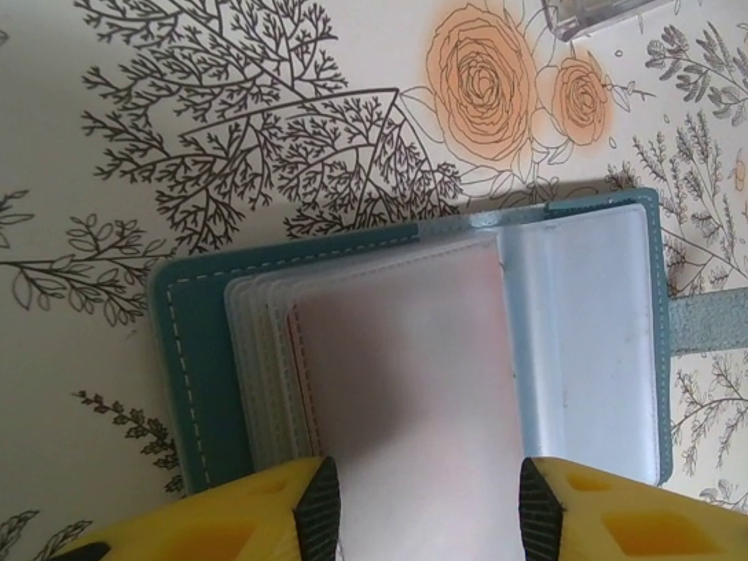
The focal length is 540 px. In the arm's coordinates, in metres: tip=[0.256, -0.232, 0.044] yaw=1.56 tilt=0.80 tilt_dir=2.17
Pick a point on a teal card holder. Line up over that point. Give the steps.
Teal card holder: pixel (187, 301)
Where the gripper would land: (383, 460)
Error right in the image ≈ -0.032 m
Error up in the image ≈ 0.032 m
Image right, in the arm's axes = (cos(yaw), sin(yaw)) = (cos(1.56), sin(1.56)) = (0.011, 1.000)
Image up, in the arm's axes = (-sin(yaw), cos(yaw)) = (-1.000, 0.011)
Move = error right · image right + error up · image up = -0.032 · (0.011, 1.000) + 0.032 · (-1.000, 0.011) = (-0.032, -0.032) m
Target = tip + move = (0.256, -0.232) + (-0.032, -0.032) = (0.224, -0.264) m
Distance to move = √((-0.032)² + (-0.032)²) = 0.045 m
Lined up to begin with (within 0.02 m)? 0.045 ≥ 0.02, so no
